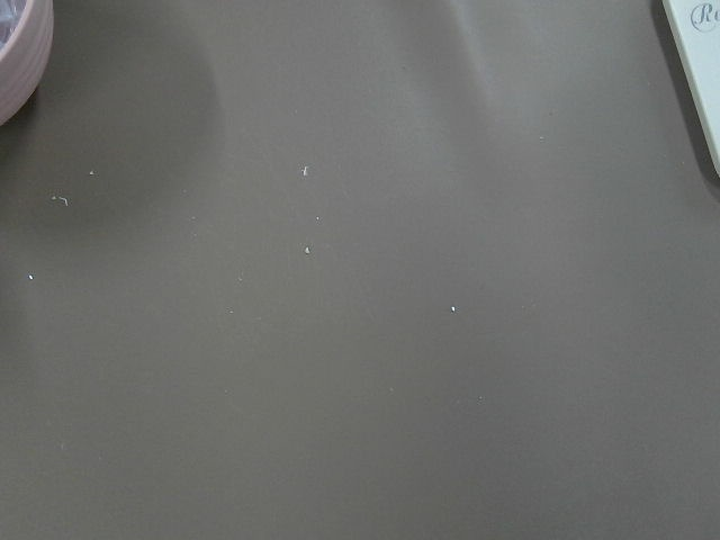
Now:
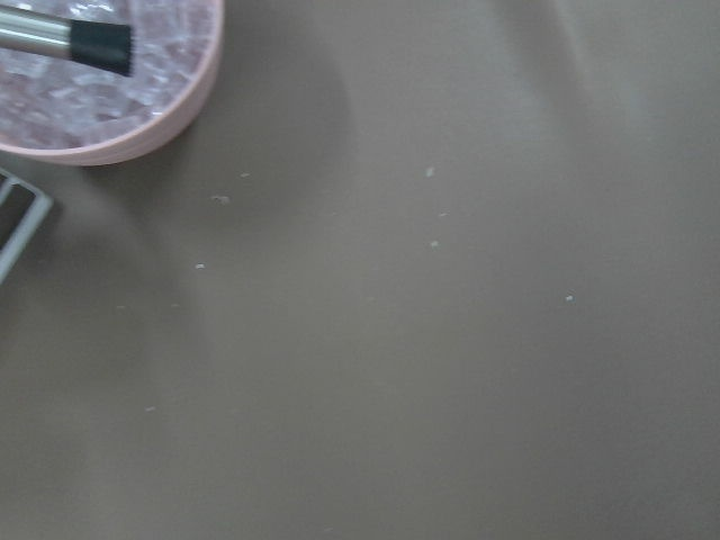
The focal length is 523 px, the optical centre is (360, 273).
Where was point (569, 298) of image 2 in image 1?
[453, 309]
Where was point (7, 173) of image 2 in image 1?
out of view
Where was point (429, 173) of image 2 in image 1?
[303, 173]
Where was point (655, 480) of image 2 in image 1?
[543, 504]
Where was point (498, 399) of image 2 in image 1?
[374, 420]
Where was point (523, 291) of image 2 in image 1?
[404, 302]
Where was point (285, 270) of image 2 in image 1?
[134, 279]
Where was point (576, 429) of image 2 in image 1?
[459, 450]
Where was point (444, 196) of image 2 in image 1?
[320, 198]
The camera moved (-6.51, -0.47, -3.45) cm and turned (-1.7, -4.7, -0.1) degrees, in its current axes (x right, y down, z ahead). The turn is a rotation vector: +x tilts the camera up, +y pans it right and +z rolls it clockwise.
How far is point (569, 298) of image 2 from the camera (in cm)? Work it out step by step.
In image 1: (453, 309)
Lens distortion: small
With the camera's turn undone = (453, 309) rotated by (1.7, 4.7, 0.1) degrees = (498, 294)
Disparity in x = 498 - 569 = -71 px
Pixels from centre = 498 - 360 = 138 px
Depth = (focal length * move right - pixels from centre * move ahead) / disparity = (523 * (-6.51) - 138 * (-3.45)) / (-71) = (-3404.73 - (-476.1)) / (-71) = -2928.63 / (-71) = 41.2 cm
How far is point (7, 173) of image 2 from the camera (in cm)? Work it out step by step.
In image 1: out of view, so can't triangulate
Estimated depth ~ 38.5 cm
